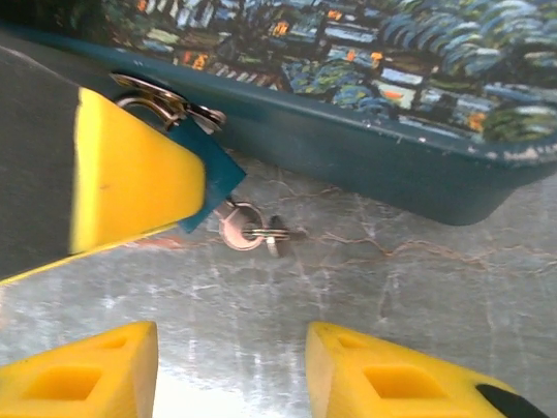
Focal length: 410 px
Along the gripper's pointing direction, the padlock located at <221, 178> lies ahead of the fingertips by 3 centimeters.
